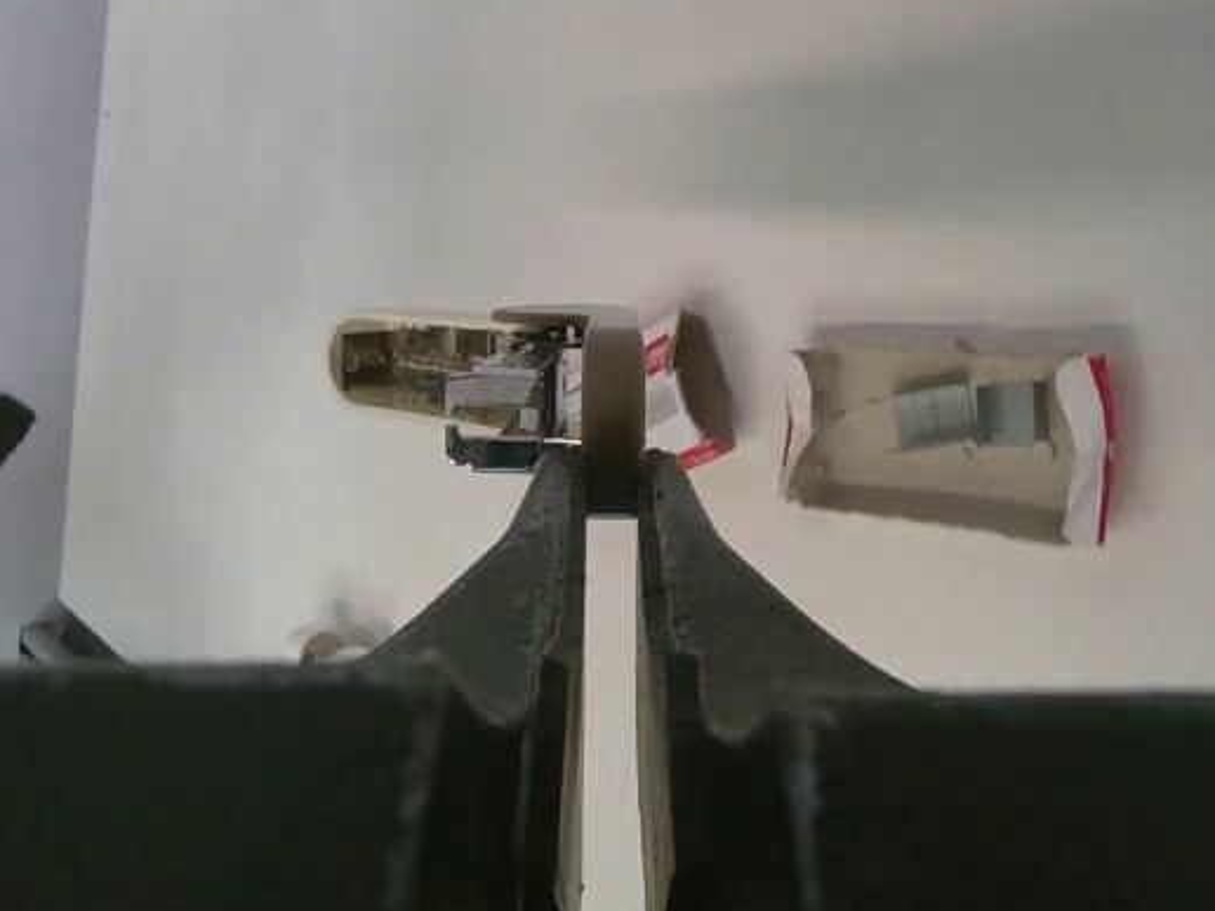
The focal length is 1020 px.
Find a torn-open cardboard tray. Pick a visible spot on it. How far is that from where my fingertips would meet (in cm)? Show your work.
Where the fingertips would meet: at (615, 470), depth ≈ 14.9 cm
Torn-open cardboard tray: at (947, 434), depth ≈ 22.4 cm
Ahead = object depth - fingertip depth = 22.4 - 14.9 = 7.5 cm
Right of the fingertips ≈ 7.3 cm
Down from the fingertips ≈ 0.1 cm
Distance = √(ahead² + right² + down²) = √(7.5² + 7.3² + 0.1²) = 10.5 cm
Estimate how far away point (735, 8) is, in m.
0.276
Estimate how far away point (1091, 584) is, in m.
0.202
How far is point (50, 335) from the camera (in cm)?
71.7
